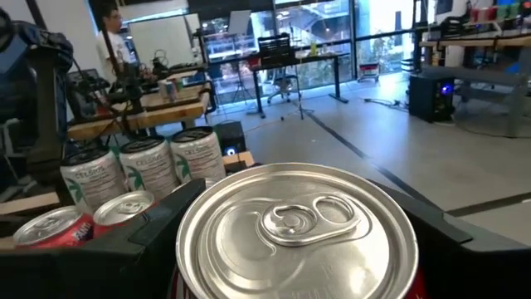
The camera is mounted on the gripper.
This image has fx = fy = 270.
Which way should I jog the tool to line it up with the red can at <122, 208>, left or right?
left
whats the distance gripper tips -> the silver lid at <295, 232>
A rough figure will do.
about 0.04 m
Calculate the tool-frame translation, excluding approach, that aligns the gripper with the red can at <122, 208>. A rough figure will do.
0.15 m left and 0.09 m down
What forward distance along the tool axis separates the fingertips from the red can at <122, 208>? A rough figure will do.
about 0.13 m
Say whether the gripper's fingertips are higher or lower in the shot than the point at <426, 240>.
higher
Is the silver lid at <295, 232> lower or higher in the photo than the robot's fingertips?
lower
